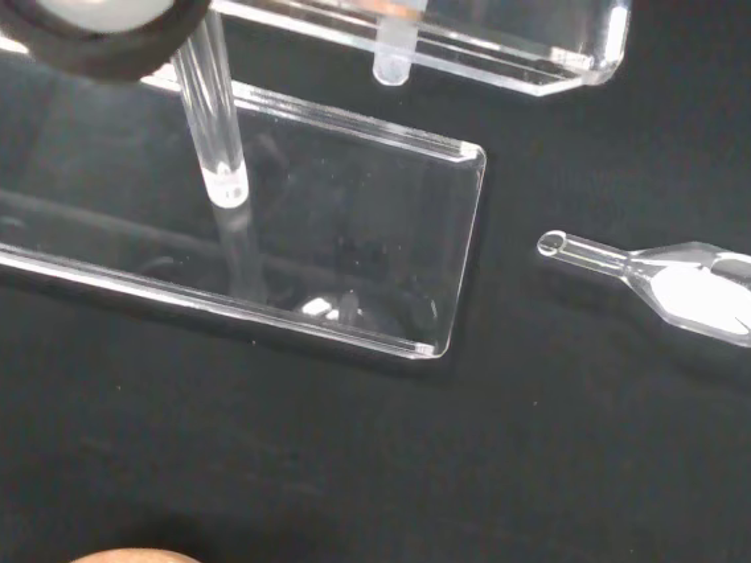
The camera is 0.307 m above the tabletop.
